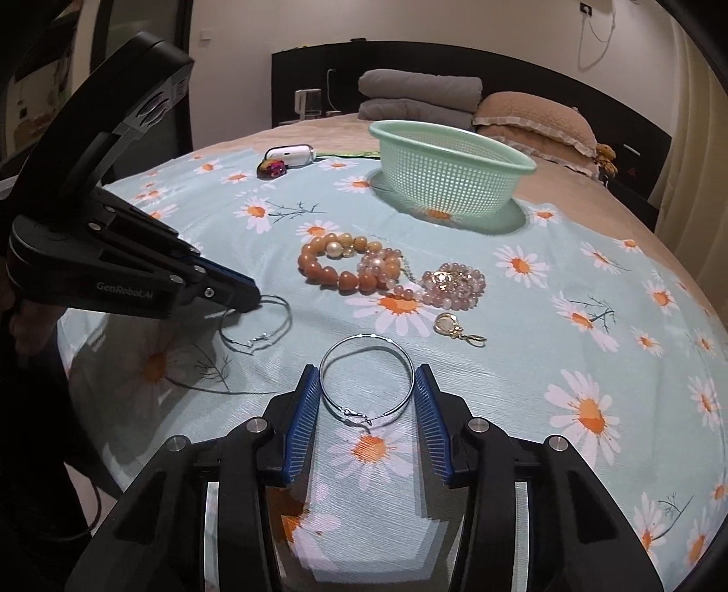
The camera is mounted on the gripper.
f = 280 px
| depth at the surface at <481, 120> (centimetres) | 109.2 |
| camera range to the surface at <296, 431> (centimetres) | 7.6 |
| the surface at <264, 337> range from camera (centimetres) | 14.4 |
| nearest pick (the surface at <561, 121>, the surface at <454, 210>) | surface at <454, 210> |
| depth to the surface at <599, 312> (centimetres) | 17.7 |
